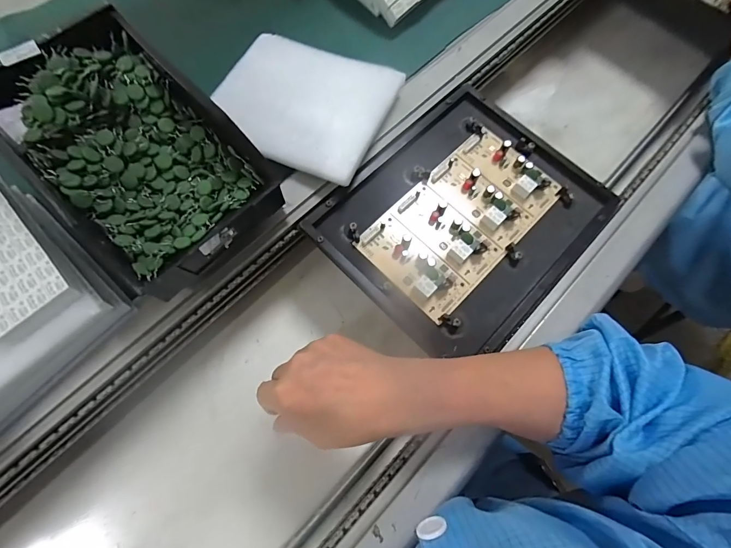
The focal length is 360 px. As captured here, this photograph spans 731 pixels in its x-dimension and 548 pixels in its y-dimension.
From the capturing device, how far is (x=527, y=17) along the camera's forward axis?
1.603 feet

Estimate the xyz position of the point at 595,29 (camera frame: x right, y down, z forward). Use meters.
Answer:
(0.404, -0.428, 0.628)

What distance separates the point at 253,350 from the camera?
445 mm

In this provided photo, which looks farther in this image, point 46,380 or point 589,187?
point 589,187

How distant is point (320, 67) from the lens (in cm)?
41.8

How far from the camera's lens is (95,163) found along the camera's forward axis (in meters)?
0.32

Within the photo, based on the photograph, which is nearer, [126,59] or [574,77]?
[126,59]

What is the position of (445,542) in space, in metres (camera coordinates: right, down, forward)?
(0.050, 0.166, 0.222)

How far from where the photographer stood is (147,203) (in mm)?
335

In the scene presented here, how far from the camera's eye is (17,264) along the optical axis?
0.29 meters

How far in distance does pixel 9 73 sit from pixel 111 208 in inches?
5.39

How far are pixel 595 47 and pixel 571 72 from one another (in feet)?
0.26

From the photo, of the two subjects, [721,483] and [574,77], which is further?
[574,77]

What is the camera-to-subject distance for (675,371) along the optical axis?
0.28m

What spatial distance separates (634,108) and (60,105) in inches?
28.84

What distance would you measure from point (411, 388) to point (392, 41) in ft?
1.47

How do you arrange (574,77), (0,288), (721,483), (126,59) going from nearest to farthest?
1. (721,483)
2. (0,288)
3. (126,59)
4. (574,77)

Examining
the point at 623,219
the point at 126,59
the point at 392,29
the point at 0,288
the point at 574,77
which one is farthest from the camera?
the point at 574,77

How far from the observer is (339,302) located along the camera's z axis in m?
0.47

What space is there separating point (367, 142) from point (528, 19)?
1.038 ft

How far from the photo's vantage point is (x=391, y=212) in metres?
0.40

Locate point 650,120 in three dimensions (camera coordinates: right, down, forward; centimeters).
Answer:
(42.5, -22.9, 53.4)

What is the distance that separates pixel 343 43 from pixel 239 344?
0.42m
